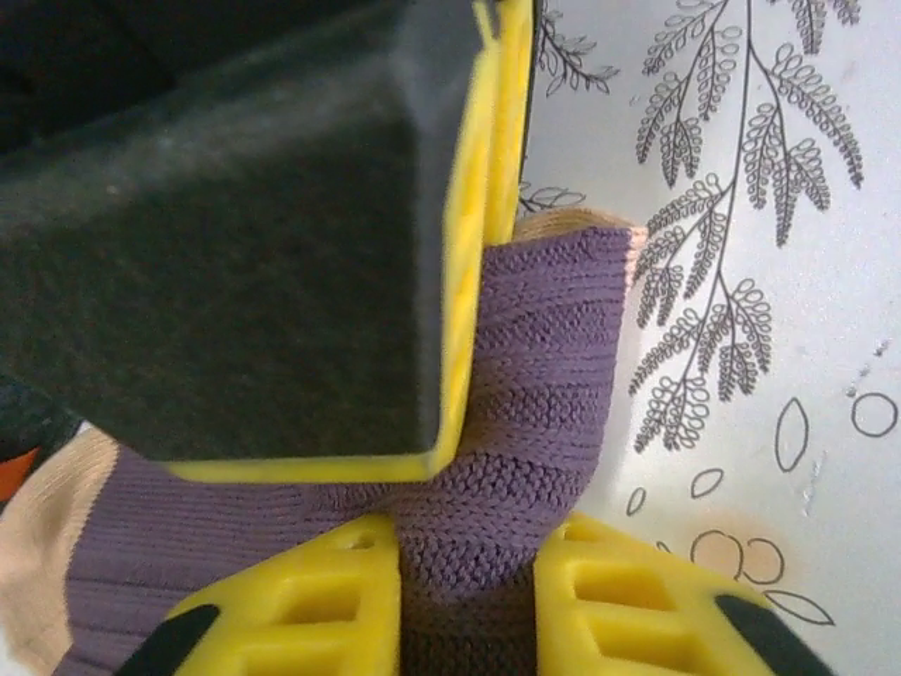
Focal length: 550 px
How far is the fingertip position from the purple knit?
92 mm
